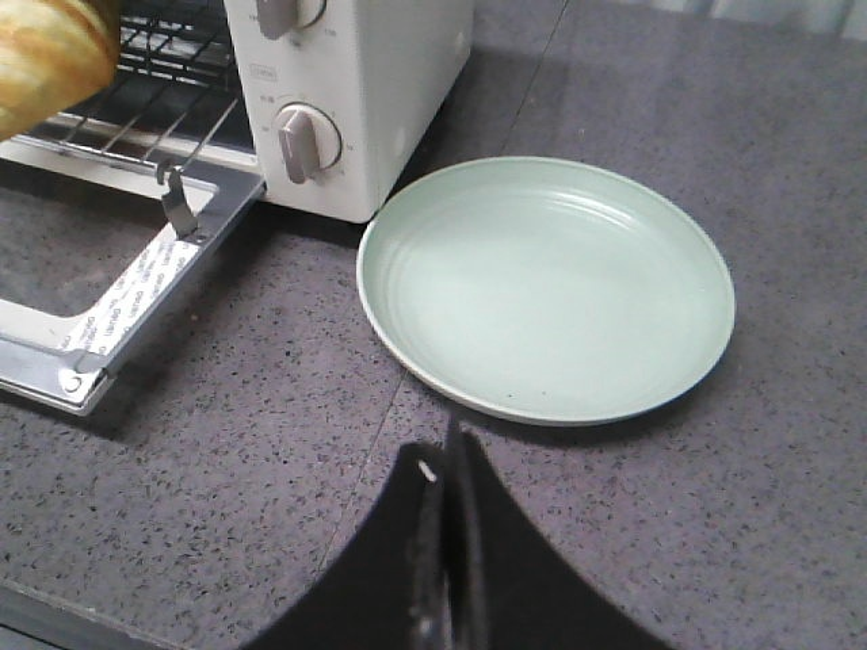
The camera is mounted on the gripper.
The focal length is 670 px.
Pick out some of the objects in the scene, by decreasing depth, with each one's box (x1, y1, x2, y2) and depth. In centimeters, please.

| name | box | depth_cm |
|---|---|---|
| light green plate | [358, 157, 736, 425] | 37.4 |
| white toaster oven | [0, 0, 473, 414] | 35.7 |

